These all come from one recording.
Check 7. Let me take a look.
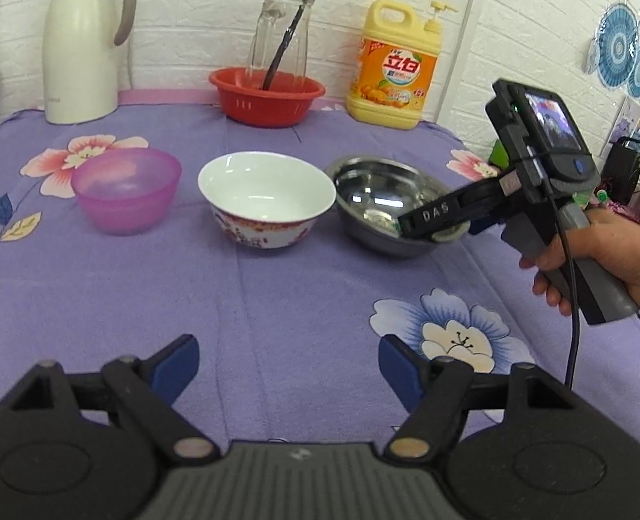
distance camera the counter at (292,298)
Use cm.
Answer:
27.1
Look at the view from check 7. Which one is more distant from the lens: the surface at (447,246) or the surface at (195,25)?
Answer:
surface at (195,25)
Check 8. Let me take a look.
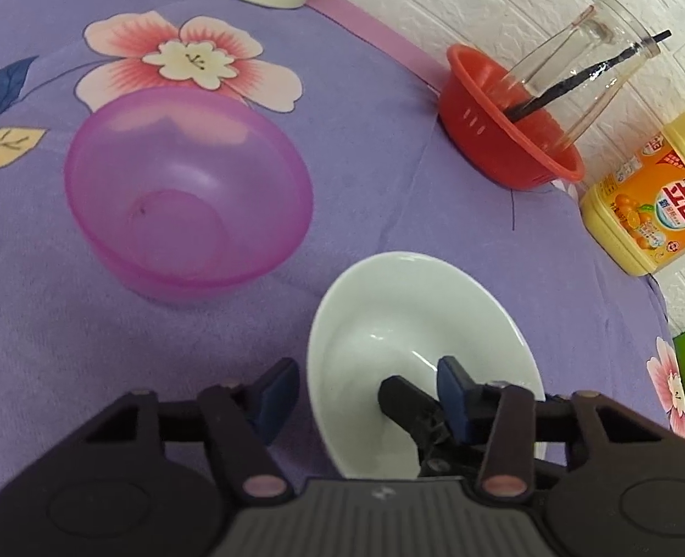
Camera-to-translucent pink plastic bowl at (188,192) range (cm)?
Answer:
18.9
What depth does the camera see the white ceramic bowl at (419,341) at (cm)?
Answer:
18.0
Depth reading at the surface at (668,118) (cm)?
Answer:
38.3
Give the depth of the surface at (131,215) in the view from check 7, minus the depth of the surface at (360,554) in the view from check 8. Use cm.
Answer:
21.6
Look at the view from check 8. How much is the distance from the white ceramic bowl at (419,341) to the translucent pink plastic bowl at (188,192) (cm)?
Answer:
13.1
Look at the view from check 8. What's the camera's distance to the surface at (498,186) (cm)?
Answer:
36.4
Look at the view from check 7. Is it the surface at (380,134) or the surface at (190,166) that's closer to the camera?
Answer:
surface at (190,166)
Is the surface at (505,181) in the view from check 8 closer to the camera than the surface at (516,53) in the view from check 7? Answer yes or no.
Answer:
Yes.
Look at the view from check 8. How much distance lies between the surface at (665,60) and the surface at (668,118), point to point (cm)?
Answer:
8.5
